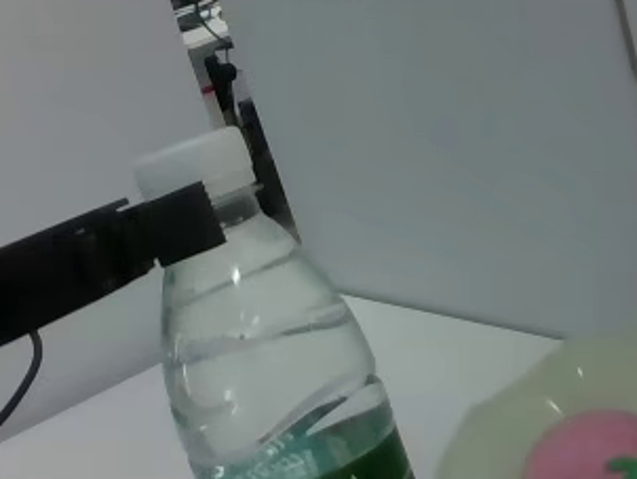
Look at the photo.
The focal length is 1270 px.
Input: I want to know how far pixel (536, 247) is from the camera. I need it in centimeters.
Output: About 72.4 cm
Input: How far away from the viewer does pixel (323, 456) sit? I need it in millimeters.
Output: About 389 mm
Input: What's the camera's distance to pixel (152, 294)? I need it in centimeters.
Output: About 92.3 cm
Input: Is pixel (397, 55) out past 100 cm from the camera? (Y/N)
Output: N
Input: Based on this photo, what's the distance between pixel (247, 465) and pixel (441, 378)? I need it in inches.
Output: About 14.1 in
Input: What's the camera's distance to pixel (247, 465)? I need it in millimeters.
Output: About 392 mm
